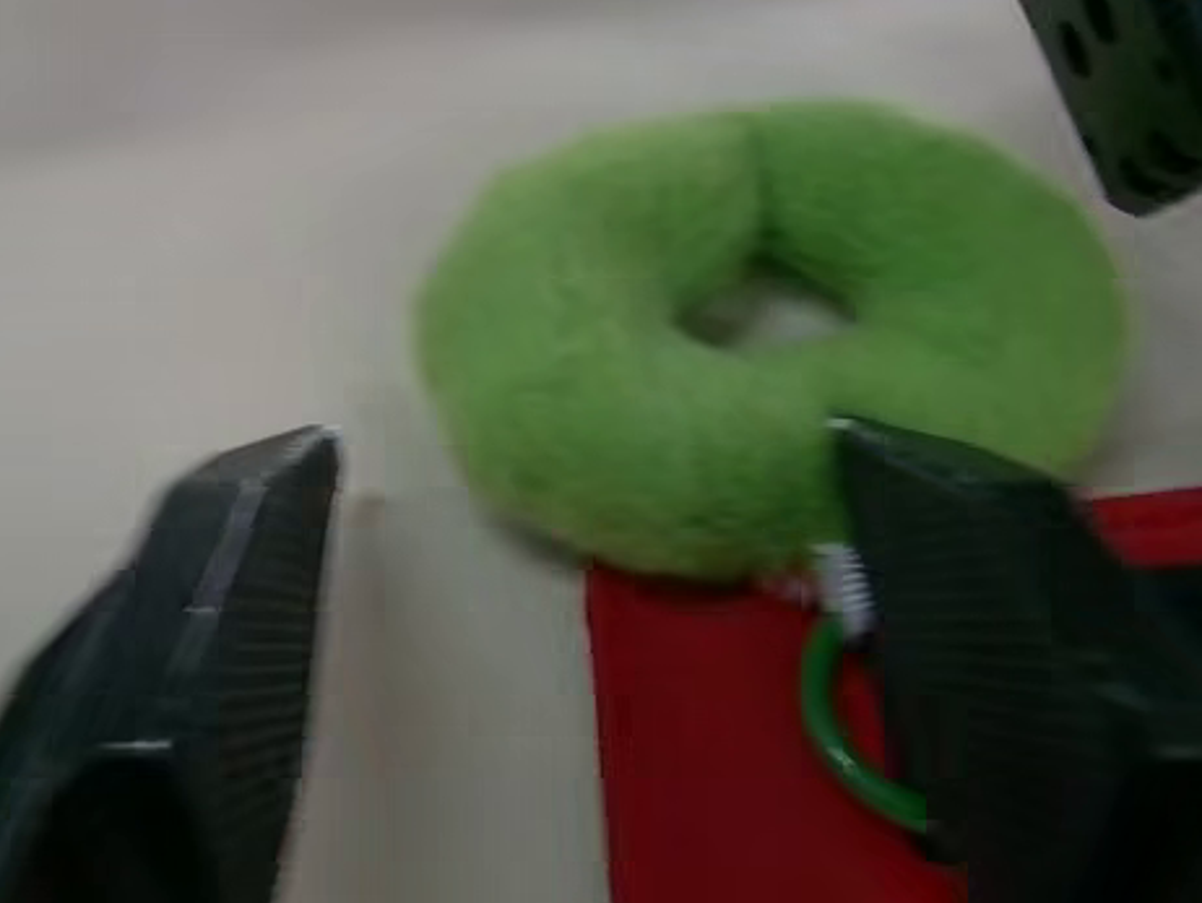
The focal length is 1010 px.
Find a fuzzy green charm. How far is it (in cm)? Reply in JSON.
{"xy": [656, 448], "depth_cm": 9.7}
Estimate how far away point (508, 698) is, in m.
0.097
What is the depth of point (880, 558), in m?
0.094
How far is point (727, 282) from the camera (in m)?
0.120
